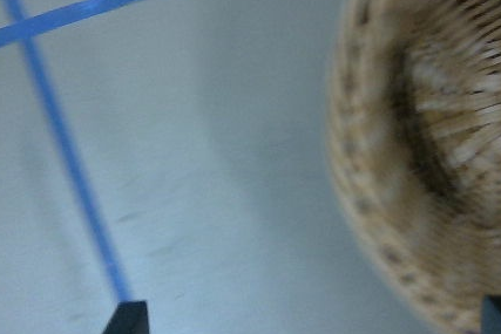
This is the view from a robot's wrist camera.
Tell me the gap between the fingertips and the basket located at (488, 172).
about 155 mm

